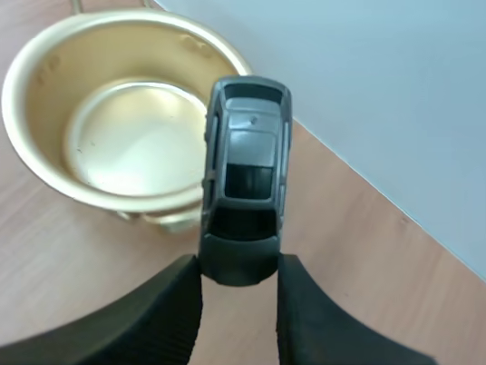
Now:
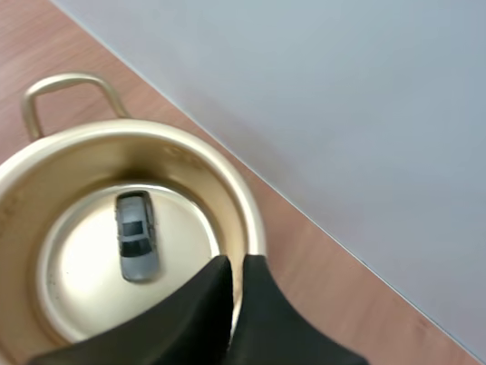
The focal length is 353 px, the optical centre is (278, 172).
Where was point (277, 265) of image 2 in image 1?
hidden
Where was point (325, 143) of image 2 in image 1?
[313, 26]
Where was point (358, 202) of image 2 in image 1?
[342, 86]
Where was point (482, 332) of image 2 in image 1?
[453, 212]
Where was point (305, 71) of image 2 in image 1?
out of view
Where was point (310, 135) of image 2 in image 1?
[301, 22]
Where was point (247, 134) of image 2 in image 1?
[250, 41]
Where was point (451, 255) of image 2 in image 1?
[418, 119]
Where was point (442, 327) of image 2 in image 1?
[420, 223]
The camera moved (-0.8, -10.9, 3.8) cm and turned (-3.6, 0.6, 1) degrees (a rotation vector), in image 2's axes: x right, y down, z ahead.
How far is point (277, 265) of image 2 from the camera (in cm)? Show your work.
In image 1: hidden, so can't triangulate
Depth by eye ~ 29.1 cm
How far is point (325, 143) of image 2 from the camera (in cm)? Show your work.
In image 1: (313, 26)
Lens distortion: small
With the camera's turn undone = (313, 26) rotated by (3.6, -0.6, -1) degrees = (307, -1)
Parallax in y = -1 - 143 = -144 px
Pixels from centre = -1 - 172 = -173 px
Depth = (focal length * move down - pixels from centre * move ahead) / parallax = (353 * (-10.9) - (-173) * 3.8) / (-144) = (-3847.7 - (-657.4)) / (-144) = -3190.3 / (-144) = 22.2 cm
